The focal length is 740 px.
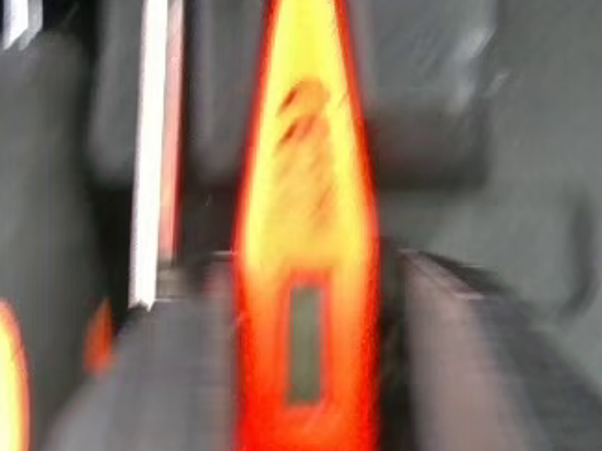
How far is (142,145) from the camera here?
0.339ft

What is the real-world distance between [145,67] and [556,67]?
6.0cm

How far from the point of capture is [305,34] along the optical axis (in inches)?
3.95

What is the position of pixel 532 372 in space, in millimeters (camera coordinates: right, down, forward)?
(30, 20, 98)

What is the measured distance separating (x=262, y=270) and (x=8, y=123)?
0.04 meters

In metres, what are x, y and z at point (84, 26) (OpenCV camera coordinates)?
(-0.032, -0.029, 0.106)

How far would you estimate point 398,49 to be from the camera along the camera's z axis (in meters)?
0.10

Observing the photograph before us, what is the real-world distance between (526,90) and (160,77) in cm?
5.4

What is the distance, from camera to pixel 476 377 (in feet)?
0.31

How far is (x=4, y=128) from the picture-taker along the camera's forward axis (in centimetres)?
9.9

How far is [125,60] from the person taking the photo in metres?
0.10

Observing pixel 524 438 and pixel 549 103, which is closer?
pixel 524 438

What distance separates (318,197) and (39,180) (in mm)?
39

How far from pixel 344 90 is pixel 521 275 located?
3.6 centimetres

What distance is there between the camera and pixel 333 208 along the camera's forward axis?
0.339 ft

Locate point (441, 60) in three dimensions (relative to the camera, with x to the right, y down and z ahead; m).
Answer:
(0.018, -0.021, 0.096)

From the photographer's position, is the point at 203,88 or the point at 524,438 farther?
the point at 203,88

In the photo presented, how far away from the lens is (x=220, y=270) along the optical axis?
104 millimetres

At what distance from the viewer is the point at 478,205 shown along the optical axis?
105mm

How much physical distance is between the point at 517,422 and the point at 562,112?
0.05 m
